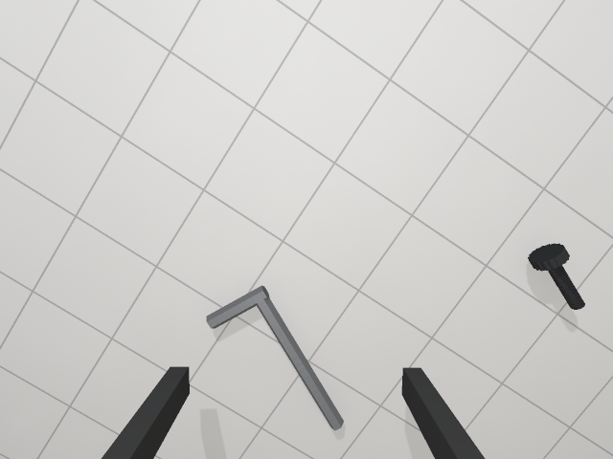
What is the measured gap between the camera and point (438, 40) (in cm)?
14.3

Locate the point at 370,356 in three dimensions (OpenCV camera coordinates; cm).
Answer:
(3.1, 6.1, 16.2)

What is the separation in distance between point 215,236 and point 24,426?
0.449 feet

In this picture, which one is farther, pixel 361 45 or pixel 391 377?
pixel 391 377

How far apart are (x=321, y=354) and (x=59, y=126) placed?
0.513ft

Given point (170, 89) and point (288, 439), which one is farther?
point (288, 439)

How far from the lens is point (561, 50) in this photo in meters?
0.14

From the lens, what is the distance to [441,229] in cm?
15.4

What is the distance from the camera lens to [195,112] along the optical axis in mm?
147

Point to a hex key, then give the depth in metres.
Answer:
(284,341), 0.155 metres

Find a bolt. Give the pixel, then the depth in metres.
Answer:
[554, 263], 0.142 metres

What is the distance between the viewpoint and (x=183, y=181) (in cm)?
15.1

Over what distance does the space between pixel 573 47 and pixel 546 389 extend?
0.514ft

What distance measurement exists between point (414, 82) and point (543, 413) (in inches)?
6.70

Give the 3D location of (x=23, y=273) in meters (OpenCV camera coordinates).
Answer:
(-0.131, 0.021, 0.157)

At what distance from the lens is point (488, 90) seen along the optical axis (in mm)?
146

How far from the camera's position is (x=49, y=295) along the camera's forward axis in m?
0.16

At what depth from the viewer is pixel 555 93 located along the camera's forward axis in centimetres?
14.6
